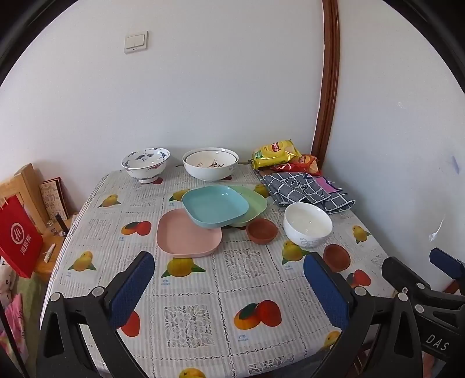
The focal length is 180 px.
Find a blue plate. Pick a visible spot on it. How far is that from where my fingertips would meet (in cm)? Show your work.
Where the fingertips would meet: at (229, 248), depth ≈ 13.1 cm
Blue plate: at (214, 206), depth ≈ 43.9 cm
Ahead = object depth − fingertip depth = 43.9 − 13.1 = 30.8 cm
Right of the fingertips ≈ -3.8 cm
Down from the fingertips ≈ -2.4 cm
Total distance = √(ahead² + right² + down²) = √(30.8² + (-3.8)² + (-2.4)²) = 31.1 cm
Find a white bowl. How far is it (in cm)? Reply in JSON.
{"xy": [307, 225], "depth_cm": 42.2}
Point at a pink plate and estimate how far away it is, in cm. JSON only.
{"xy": [180, 238], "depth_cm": 38.8}
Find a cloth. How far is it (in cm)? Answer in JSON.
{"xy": [191, 323], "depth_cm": 24.0}
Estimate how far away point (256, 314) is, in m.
0.261
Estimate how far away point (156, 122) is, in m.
0.599
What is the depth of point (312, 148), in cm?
80.2
